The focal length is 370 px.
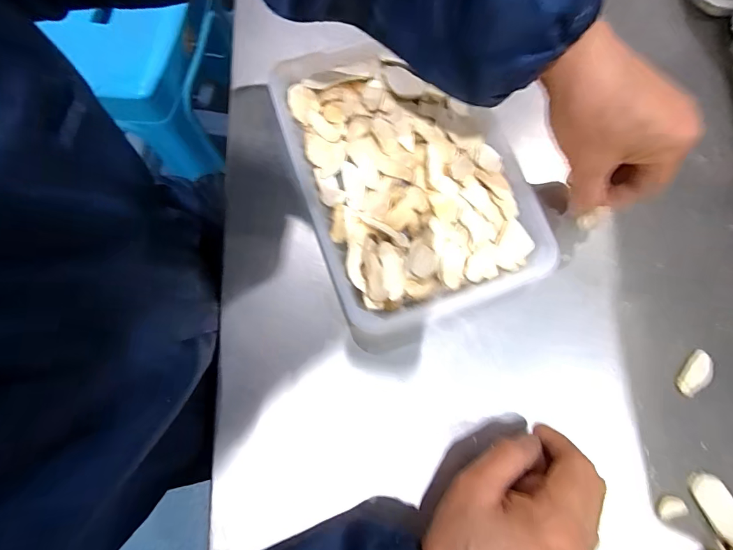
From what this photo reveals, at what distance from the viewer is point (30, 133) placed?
15.7 centimetres

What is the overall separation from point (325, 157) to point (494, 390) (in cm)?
22.1

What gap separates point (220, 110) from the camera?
1.140m

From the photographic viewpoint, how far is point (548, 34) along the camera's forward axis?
0.177m

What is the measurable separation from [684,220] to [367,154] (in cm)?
27.4

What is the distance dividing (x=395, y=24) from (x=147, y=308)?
0.213 metres

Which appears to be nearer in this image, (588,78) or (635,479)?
(588,78)

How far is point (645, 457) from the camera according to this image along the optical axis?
265mm

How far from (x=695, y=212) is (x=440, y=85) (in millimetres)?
254

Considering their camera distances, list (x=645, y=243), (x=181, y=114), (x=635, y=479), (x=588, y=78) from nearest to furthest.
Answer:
(x=588, y=78) < (x=635, y=479) < (x=645, y=243) < (x=181, y=114)

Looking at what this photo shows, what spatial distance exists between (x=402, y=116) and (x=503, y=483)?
27.2 cm

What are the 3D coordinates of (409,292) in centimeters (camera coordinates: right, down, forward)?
(3.2, 1.3, 27.6)

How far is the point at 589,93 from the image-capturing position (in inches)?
7.84

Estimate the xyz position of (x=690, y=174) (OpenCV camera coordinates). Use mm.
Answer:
(280, -87, 322)

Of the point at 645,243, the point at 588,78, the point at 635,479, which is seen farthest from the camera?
the point at 645,243

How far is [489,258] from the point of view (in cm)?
28.5

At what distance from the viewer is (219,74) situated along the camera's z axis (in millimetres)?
1102

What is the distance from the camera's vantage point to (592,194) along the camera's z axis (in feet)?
0.817

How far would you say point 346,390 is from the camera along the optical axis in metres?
0.300

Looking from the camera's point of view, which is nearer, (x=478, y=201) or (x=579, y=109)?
(x=579, y=109)

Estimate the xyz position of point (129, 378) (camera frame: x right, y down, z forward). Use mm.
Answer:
(-119, 52, 188)

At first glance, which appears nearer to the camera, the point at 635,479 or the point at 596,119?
the point at 596,119

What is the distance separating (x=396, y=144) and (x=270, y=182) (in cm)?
10.9
